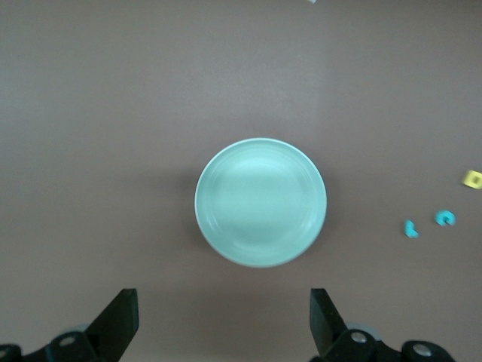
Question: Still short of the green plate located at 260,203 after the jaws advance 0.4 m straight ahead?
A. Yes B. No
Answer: B.

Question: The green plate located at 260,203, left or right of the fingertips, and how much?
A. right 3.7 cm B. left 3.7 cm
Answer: A.

